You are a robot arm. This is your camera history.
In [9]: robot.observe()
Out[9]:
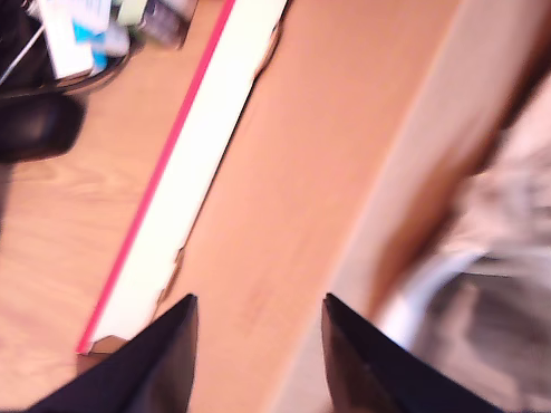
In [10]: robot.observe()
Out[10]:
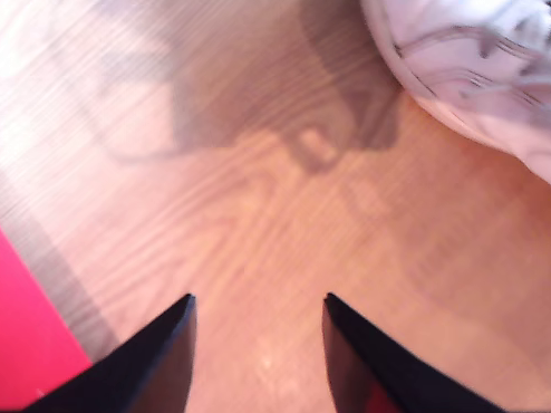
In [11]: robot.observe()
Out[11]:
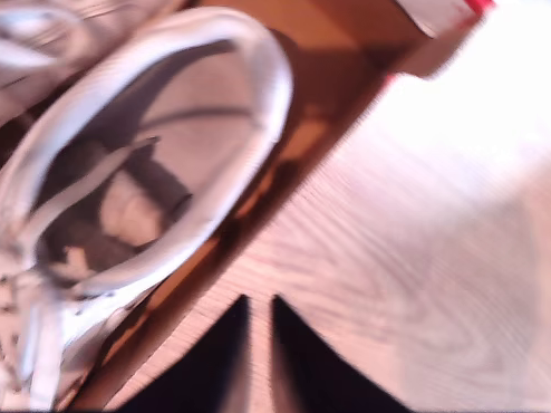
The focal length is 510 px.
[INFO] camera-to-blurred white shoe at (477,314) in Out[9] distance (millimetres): 273
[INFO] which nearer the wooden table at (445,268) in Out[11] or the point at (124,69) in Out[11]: point at (124,69) in Out[11]
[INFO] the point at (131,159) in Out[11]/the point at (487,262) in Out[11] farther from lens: point at (487,262) in Out[11]
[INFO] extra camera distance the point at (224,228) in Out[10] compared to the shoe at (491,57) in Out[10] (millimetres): 62
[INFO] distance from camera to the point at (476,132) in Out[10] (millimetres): 240
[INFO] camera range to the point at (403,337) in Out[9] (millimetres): 266
